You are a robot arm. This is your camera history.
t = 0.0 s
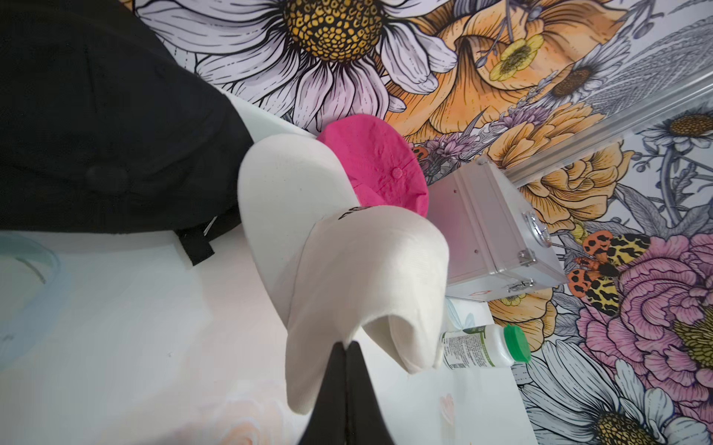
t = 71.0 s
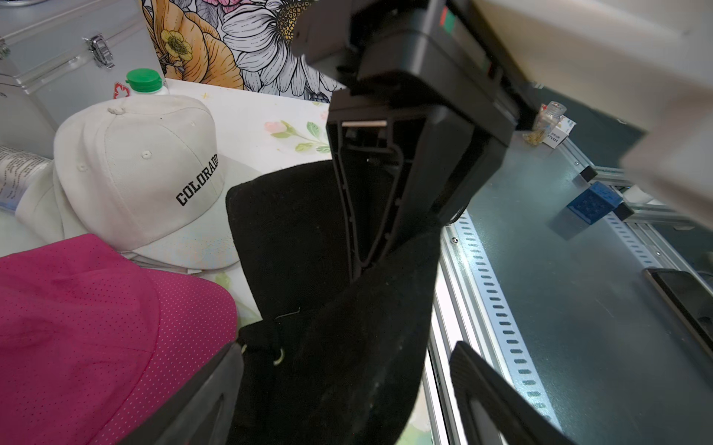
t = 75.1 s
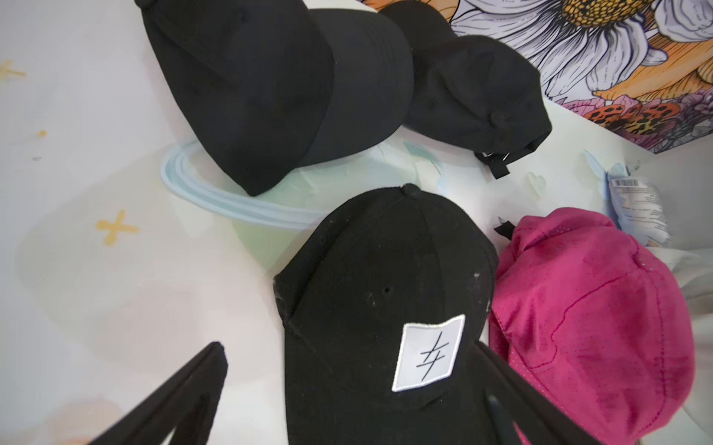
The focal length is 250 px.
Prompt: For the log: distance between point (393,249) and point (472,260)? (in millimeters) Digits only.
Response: 62

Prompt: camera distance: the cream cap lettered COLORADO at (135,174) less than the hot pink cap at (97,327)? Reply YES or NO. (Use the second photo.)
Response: NO

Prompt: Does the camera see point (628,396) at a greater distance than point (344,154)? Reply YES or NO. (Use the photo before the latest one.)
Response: YES

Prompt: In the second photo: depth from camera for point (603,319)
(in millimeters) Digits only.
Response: 377

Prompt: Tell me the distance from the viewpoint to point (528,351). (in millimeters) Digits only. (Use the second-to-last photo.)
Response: 327

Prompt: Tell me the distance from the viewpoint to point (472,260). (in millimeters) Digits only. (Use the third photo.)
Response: 180

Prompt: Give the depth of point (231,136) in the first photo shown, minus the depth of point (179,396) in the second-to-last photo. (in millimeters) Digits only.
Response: 118

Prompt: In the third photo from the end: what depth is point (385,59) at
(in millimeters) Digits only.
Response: 305

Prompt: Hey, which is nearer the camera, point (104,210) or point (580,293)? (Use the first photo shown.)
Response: point (104,210)

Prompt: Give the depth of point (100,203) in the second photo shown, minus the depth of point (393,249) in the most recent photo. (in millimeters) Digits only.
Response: 89

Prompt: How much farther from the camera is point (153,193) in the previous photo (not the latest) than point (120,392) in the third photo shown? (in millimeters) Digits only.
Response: 120

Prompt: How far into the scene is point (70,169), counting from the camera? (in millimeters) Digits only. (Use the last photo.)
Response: 176

